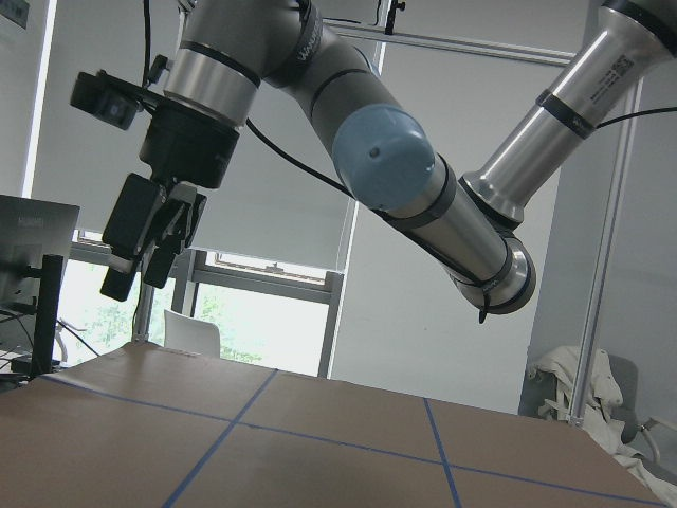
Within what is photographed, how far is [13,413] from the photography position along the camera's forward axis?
0.809m

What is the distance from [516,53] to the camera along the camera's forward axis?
1.554 metres

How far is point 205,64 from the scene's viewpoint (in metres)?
0.401

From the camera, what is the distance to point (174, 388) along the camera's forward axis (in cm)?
105.4

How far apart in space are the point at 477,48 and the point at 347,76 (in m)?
1.240

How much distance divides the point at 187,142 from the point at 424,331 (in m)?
1.928

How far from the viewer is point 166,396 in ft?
3.297

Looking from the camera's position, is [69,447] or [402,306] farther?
[402,306]

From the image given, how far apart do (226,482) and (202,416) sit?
238 mm

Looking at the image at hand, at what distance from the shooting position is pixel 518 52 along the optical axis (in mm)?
1555

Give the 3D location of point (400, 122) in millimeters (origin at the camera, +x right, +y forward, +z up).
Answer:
(52, 416, 113)

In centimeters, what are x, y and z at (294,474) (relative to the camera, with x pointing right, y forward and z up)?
(-7.0, 77.5, -34.5)

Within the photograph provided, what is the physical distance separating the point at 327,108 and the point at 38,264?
898 millimetres

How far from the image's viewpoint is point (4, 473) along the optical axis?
2.095 ft

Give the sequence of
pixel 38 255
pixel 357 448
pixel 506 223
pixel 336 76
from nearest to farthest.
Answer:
pixel 336 76 < pixel 506 223 < pixel 357 448 < pixel 38 255

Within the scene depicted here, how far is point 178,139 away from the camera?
1.327 ft

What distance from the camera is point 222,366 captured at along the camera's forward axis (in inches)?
49.91

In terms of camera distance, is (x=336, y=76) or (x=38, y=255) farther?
(x=38, y=255)

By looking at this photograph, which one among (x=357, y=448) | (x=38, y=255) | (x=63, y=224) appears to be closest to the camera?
(x=357, y=448)

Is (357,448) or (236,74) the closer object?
(236,74)

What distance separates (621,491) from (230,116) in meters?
0.984

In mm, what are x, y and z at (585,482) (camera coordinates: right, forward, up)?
(474, 939, -434)

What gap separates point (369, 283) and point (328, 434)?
128.1 centimetres
